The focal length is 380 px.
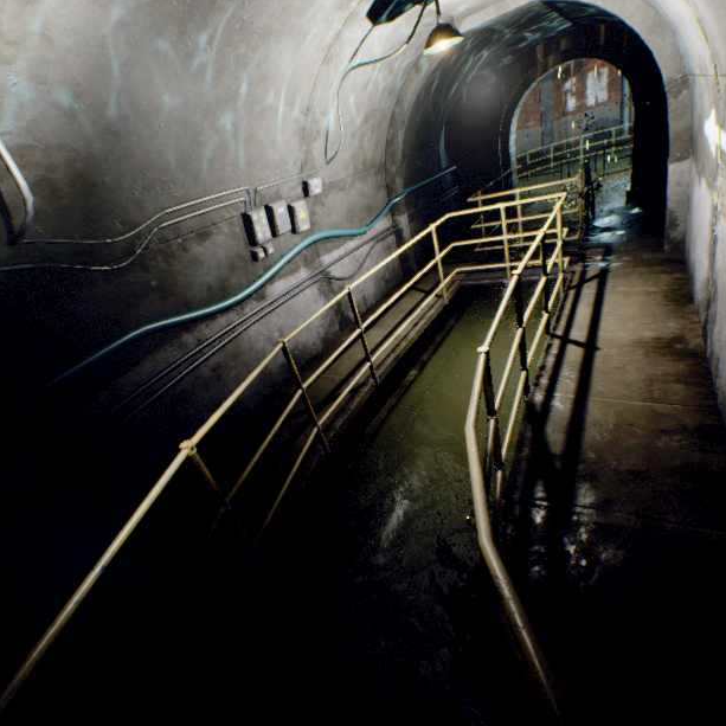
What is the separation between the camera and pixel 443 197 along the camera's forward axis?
9549 mm

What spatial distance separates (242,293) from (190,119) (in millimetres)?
1780

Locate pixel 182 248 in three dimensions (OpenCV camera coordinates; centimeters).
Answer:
(-188, -120, 390)

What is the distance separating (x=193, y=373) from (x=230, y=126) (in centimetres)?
261

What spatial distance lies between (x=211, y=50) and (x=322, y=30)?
1.41 m

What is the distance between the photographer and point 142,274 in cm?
354

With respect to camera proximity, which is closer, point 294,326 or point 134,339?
point 134,339

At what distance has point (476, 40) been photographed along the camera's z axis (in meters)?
6.98

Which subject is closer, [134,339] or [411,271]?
[134,339]

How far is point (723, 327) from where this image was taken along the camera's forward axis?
2974mm

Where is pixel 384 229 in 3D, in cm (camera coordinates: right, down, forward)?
(41, -262, 739)

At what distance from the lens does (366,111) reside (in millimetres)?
5835

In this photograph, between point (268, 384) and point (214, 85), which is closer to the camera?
point (214, 85)

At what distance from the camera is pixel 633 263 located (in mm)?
5740

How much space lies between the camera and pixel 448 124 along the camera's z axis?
10.6 m

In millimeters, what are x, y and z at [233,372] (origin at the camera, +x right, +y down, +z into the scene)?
(-1585, 113, 4619)

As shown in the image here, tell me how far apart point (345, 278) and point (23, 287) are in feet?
14.2

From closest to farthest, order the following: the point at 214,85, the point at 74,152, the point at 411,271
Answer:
the point at 74,152, the point at 214,85, the point at 411,271

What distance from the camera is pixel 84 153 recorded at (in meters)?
2.72

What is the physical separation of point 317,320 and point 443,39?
3711 mm

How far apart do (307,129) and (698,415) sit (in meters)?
5.17

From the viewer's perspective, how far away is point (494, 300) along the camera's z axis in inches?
329

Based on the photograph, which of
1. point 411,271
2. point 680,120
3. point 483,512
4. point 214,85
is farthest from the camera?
point 411,271
